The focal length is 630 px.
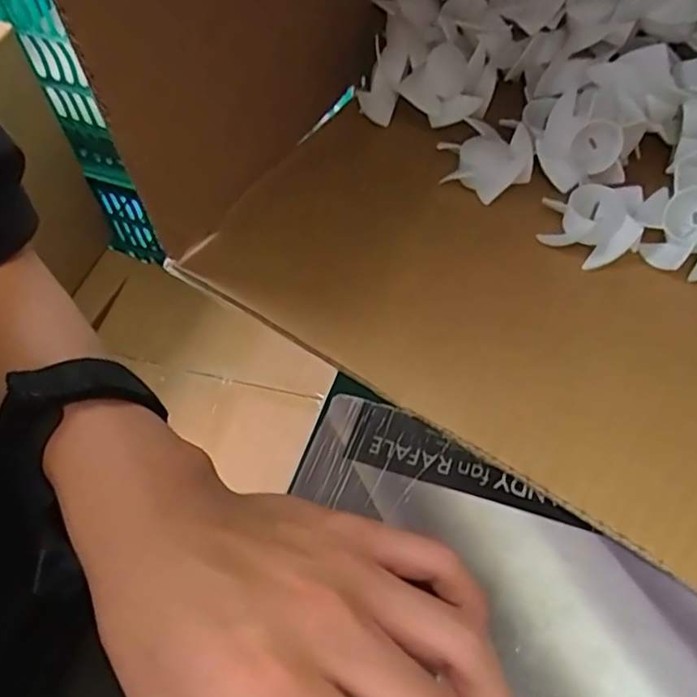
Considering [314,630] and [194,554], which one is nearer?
[314,630]

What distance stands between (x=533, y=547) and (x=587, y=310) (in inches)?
4.81

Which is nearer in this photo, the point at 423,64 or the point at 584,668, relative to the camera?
the point at 584,668

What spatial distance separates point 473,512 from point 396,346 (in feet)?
0.550

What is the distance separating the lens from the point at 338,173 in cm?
37.8

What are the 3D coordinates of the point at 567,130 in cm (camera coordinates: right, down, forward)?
(10.2, -10.0, 30.4)

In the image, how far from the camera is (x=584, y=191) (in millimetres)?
290

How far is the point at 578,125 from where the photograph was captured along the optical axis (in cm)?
29.8

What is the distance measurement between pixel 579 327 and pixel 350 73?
0.189 meters

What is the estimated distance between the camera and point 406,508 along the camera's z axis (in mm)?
237

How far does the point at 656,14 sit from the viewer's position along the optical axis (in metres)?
0.297

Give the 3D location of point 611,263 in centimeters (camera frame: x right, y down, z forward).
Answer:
(11.7, -3.7, 28.3)

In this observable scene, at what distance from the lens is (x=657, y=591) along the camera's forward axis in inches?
8.44

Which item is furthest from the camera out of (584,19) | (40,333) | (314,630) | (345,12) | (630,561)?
(345,12)

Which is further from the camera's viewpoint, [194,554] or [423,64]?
[423,64]

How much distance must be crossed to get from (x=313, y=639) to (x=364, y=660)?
0.015 metres

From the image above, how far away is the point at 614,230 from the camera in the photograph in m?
0.280

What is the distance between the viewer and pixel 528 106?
33.0cm

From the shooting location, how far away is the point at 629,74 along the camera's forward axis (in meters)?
0.296

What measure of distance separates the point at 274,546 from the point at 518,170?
0.209m

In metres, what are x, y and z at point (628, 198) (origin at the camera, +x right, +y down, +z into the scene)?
(0.126, -0.066, 0.289)

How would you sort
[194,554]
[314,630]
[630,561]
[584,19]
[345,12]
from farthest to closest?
1. [345,12]
2. [584,19]
3. [630,561]
4. [194,554]
5. [314,630]

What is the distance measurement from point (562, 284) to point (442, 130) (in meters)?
0.103
